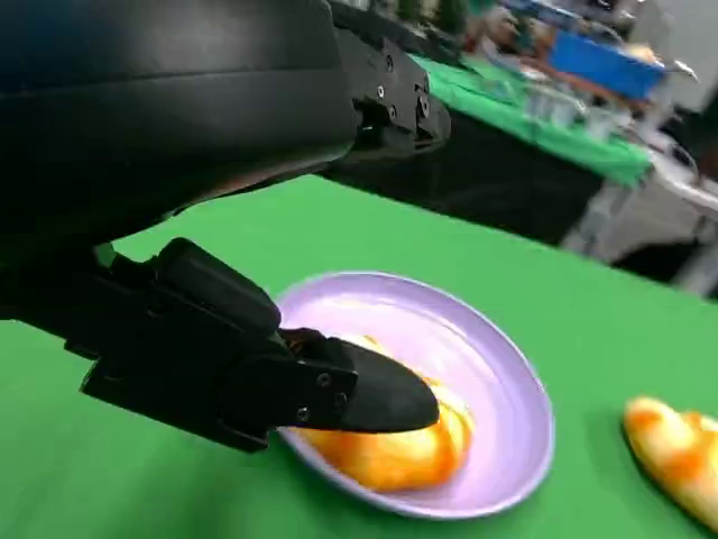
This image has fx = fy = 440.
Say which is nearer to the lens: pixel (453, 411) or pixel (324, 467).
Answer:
Pixel (324, 467).
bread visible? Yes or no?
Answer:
Yes.
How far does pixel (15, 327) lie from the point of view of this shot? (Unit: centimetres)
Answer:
~25.3cm.
